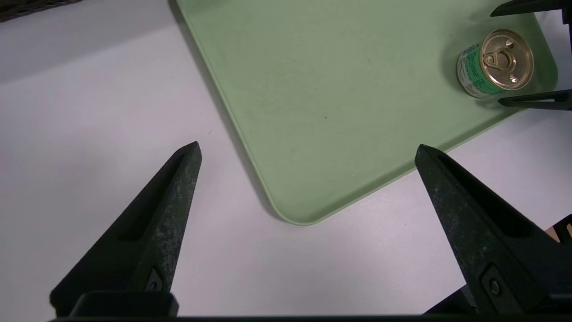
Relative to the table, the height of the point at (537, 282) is 22.1 centimetres.
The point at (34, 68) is 0.0 centimetres above the table.
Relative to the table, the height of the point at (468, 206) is 19.9 centimetres.
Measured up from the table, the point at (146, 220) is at 18.5 centimetres.
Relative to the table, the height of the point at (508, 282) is 21.3 centimetres.
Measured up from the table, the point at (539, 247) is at 21.5 centimetres.
